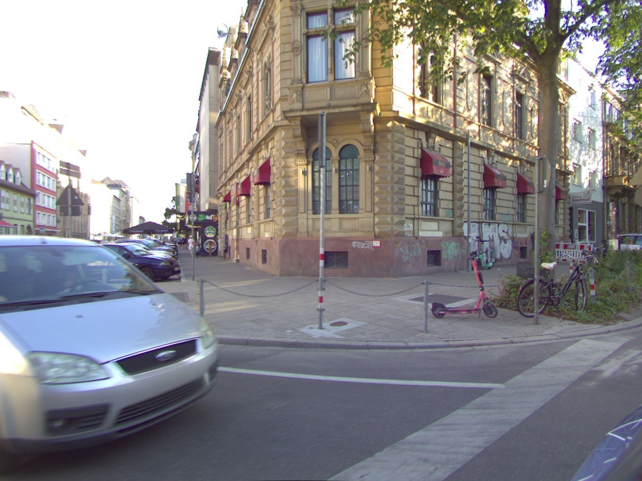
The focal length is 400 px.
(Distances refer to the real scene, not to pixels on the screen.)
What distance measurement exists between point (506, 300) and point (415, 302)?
1850mm

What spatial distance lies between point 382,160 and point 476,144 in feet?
20.0

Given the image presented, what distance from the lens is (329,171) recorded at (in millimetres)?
13419

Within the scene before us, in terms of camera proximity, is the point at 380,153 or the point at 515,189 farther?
the point at 515,189

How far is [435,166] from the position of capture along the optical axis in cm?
1375

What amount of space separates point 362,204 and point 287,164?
290 centimetres

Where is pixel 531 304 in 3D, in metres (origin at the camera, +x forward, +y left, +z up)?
(7.83, -4.00, -1.17)

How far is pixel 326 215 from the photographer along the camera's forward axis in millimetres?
13312

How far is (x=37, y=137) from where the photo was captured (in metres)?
59.0

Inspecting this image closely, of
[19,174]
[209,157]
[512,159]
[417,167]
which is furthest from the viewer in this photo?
[19,174]

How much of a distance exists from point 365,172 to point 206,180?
2418cm

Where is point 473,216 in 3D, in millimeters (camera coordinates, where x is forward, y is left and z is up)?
(16686, -6247, 944)

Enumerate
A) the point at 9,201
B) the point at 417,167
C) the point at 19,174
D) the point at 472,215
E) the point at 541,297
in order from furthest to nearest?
1. the point at 19,174
2. the point at 9,201
3. the point at 472,215
4. the point at 417,167
5. the point at 541,297

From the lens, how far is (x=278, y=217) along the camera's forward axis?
45.4ft

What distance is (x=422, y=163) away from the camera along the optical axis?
14.1 m

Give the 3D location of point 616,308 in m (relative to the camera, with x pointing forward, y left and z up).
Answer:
(8.08, -5.74, -1.27)

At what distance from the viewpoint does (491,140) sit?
699 inches

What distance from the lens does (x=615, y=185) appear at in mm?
30766

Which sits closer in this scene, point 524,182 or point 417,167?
point 417,167

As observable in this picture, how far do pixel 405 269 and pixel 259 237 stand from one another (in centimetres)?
680

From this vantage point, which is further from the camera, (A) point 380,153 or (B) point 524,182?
(B) point 524,182

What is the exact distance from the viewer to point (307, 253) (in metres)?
13.4

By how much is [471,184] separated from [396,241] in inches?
208
